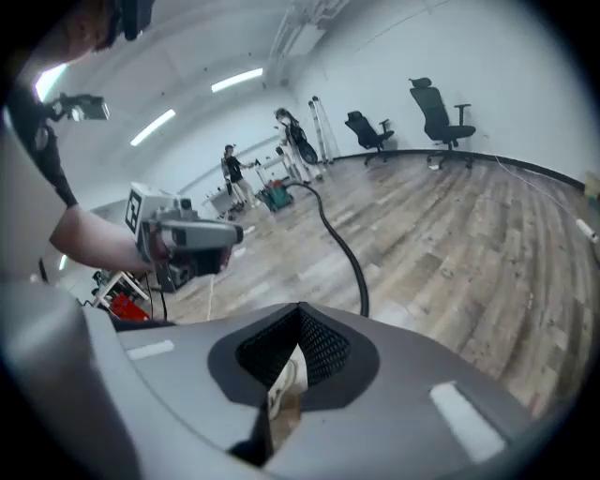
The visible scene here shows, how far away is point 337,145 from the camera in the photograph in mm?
3640

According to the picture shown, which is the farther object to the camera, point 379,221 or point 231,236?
point 379,221

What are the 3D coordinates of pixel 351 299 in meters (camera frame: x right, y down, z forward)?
(0.250, 0.322, 0.652)

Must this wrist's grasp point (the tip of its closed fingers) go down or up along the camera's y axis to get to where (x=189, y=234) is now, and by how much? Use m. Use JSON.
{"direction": "up", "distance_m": 0.053}

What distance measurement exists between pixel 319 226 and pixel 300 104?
15.164 feet

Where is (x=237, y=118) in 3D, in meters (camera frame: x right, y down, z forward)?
(-1.876, -3.459, 3.309)

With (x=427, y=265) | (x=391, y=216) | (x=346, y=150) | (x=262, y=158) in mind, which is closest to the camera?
(x=427, y=265)

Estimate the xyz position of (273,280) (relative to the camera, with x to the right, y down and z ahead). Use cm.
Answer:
(-20.2, 33.5, 100.2)

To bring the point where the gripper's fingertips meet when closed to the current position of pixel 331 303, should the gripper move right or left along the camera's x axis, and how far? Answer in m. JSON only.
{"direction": "right", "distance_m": 0.164}

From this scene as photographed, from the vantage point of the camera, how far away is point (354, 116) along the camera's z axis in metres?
2.294

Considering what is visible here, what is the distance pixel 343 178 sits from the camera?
7.337 ft

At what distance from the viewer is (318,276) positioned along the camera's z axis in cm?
86.7

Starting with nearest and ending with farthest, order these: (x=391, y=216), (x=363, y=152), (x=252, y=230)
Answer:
(x=391, y=216)
(x=252, y=230)
(x=363, y=152)

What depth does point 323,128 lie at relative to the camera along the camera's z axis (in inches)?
134.94

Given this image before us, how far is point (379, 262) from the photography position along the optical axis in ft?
2.452

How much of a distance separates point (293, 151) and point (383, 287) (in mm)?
2809

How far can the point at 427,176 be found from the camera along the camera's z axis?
120.9cm

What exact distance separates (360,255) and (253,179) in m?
4.413

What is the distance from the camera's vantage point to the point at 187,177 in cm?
343.9

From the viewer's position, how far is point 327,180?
250.3 cm

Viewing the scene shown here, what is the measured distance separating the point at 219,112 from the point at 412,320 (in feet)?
17.980

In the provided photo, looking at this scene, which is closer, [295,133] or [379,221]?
[379,221]

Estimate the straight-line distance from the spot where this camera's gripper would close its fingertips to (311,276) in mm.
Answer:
814

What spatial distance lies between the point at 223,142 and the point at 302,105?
105.83 inches

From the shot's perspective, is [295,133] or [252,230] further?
[295,133]

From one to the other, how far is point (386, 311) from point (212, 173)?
194.20 inches

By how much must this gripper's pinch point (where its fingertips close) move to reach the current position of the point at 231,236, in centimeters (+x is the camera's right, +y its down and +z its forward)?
(-7.3, -5.1, 4.8)
